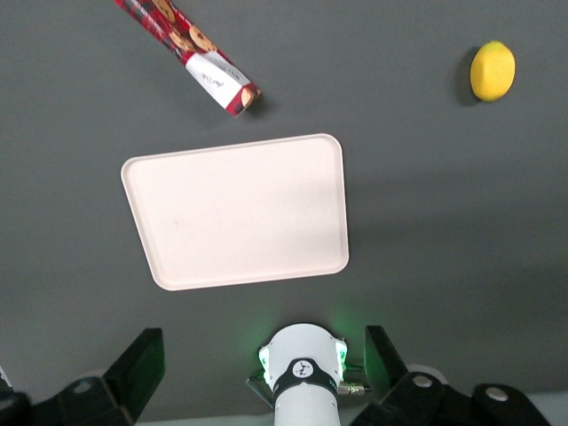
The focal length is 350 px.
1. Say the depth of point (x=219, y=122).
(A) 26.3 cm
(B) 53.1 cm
B
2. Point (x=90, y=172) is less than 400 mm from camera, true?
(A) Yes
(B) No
B
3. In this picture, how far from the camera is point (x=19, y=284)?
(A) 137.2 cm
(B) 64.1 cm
B
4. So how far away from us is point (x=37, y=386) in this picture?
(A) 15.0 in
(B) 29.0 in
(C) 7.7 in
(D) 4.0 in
B
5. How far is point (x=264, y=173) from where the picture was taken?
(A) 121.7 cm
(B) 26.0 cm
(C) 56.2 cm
C
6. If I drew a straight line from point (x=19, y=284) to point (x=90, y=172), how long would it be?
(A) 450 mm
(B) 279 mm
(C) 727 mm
B
